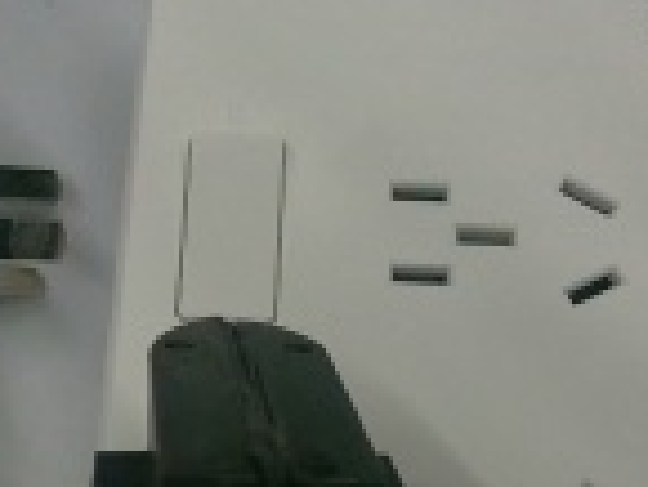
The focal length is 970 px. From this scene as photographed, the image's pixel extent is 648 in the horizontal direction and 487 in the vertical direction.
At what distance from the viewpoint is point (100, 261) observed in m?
0.161

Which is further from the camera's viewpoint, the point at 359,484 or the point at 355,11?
the point at 355,11

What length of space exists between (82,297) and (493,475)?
7.2 cm

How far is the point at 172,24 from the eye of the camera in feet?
0.503

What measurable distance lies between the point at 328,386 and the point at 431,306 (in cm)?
5.5

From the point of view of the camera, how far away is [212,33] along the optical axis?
0.502 ft

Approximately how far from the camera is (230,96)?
14.8 cm

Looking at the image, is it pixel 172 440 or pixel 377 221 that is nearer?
pixel 172 440

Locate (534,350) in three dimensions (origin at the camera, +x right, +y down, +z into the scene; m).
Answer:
(0.027, 0.014, 0.134)

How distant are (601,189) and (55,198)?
0.082m

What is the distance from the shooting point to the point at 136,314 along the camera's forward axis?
0.132 metres

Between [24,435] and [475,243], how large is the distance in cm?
7.4

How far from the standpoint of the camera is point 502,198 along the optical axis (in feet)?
0.472

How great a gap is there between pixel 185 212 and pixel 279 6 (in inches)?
1.49

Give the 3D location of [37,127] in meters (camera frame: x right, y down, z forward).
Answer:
(-0.051, -0.021, 0.172)

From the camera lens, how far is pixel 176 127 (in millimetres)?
145

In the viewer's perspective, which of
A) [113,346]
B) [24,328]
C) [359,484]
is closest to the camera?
[359,484]

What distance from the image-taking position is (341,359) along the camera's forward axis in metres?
0.131

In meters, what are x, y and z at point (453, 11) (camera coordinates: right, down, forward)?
(0.018, -0.035, 0.157)

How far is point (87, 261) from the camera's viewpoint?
0.529 ft

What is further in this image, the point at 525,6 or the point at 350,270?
the point at 525,6

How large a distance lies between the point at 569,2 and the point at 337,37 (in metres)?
0.035

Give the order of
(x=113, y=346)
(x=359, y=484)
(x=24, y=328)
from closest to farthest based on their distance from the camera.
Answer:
(x=359, y=484), (x=113, y=346), (x=24, y=328)
